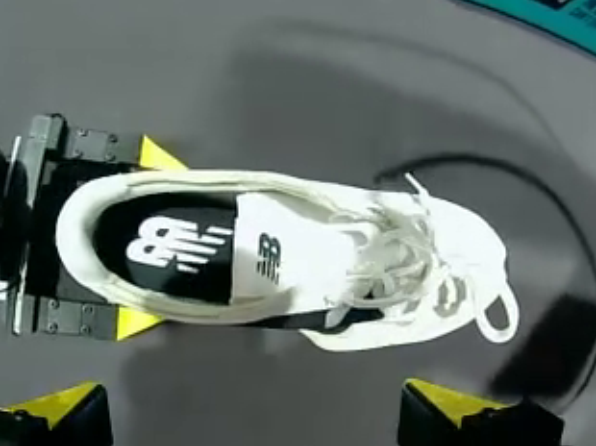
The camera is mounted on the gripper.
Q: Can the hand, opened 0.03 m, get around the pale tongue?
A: no
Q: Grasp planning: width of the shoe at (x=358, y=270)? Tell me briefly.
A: Just about 0.077 m.
